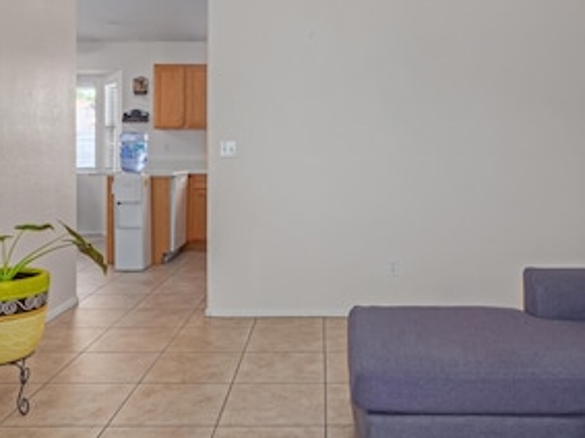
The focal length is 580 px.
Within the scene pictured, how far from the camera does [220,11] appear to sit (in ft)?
12.0

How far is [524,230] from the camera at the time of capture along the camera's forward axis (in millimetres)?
3803

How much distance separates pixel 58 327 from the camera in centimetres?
384

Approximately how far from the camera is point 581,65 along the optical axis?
3635 millimetres

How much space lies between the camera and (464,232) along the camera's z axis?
3819 mm

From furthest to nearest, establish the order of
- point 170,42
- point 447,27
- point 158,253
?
point 170,42, point 158,253, point 447,27

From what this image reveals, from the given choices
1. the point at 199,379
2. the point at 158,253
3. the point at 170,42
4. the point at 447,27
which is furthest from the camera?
the point at 170,42

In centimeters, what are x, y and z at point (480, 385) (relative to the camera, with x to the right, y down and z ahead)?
(57, 49, 181)

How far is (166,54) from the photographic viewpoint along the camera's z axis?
758 cm

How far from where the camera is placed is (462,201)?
3.80 m

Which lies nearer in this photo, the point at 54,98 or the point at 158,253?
the point at 54,98

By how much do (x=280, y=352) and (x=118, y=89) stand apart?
5530mm

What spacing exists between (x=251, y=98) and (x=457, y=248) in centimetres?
169

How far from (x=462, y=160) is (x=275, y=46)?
4.72 ft

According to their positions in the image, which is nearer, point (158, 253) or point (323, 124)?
point (323, 124)

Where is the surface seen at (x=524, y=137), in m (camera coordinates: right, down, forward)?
(1.53, -0.55, 3.72)

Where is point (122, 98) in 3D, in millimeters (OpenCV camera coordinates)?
(-2240, -1642, 7677)

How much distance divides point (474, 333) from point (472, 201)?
6.23ft

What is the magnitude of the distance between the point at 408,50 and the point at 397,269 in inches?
57.0

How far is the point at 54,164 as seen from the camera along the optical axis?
3.89 m

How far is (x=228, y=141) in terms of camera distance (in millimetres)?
3790

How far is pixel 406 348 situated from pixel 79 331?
2472 mm

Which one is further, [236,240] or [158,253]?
[158,253]
